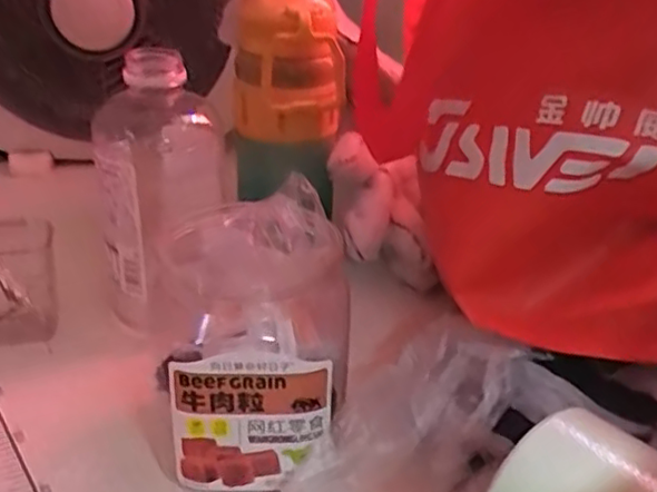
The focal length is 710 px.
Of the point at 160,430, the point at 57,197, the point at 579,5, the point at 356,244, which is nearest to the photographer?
the point at 579,5

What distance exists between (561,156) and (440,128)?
0.315ft

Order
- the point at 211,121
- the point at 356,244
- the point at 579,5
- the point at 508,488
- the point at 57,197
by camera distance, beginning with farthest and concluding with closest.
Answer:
the point at 57,197 > the point at 356,244 > the point at 211,121 > the point at 579,5 > the point at 508,488

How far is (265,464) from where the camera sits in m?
0.38

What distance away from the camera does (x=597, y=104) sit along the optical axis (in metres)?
0.30

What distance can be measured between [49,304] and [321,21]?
0.28 meters

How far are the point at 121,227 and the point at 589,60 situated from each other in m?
0.32

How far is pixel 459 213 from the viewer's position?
1.177 ft

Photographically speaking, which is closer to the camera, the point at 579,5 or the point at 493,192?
the point at 579,5

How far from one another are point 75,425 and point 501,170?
29.5 centimetres

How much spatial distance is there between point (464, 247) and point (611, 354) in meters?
0.08

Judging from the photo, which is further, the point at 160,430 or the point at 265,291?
the point at 160,430

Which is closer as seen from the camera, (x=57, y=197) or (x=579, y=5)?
(x=579, y=5)

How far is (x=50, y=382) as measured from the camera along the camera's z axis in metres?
0.47

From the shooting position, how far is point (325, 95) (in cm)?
52.7

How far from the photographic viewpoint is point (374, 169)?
22.68 inches

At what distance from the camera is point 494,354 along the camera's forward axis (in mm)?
373

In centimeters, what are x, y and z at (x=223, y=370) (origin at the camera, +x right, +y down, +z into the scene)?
(-5.1, 6.1, 34.6)

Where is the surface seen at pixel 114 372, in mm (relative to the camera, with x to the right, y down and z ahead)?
(-143, 84, 471)

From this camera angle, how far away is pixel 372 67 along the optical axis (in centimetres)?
45.5

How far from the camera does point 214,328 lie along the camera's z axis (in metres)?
0.36

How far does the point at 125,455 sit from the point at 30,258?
157 mm

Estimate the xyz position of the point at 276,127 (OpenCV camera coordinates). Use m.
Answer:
(-0.038, -0.088, 0.523)
